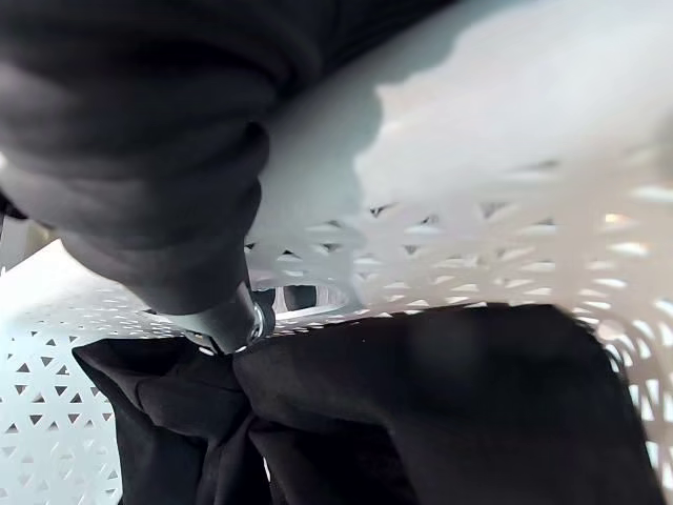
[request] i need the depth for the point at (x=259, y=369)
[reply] From where the picture was taken, the point at (x=259, y=369) is about 7.0 in away.
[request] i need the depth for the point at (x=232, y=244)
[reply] From where the picture was taken, the point at (x=232, y=244) is about 2.7 in away.
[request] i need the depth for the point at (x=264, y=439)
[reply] From where the picture was taken, the point at (x=264, y=439) is about 6.6 in away.
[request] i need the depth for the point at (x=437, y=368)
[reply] From where the picture was taken, the point at (x=437, y=368) is about 5.5 in away.
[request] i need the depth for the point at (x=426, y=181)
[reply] From where the picture was taken, the point at (x=426, y=181) is about 2.6 in away.
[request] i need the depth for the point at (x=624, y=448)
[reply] From where the picture was taken, the point at (x=624, y=448) is about 4.9 in away.
